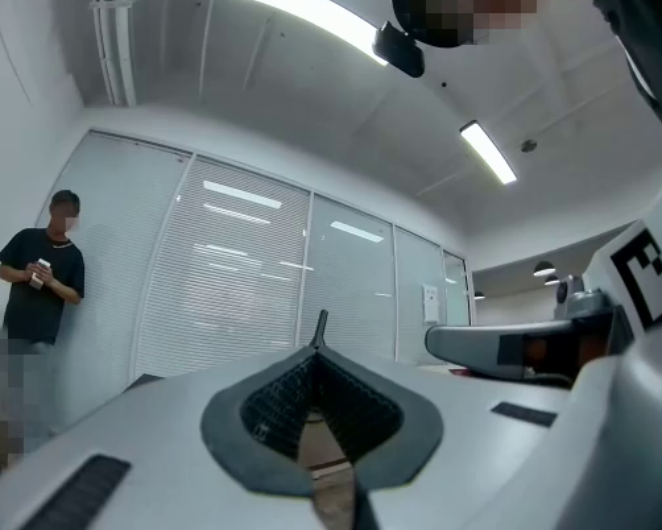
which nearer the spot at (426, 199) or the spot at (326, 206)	spot at (326, 206)
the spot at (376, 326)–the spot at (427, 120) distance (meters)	2.64
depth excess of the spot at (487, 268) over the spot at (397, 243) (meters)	0.82
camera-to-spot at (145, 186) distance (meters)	1.04
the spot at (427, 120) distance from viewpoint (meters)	2.14
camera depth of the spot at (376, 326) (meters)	1.87
